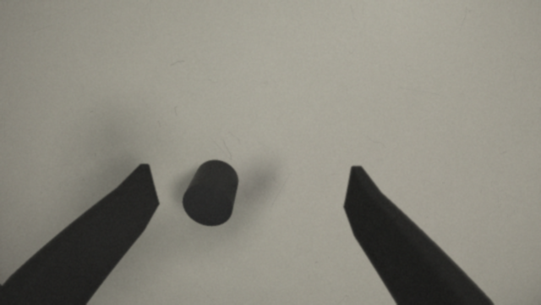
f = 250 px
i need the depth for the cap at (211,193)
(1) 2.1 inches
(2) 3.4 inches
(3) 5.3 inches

3

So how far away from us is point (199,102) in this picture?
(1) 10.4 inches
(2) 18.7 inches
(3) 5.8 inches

3

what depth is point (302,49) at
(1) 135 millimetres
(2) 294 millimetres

1

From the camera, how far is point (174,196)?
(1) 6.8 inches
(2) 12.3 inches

1

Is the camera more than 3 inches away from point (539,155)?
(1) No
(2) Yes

2

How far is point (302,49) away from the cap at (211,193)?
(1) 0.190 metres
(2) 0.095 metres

2

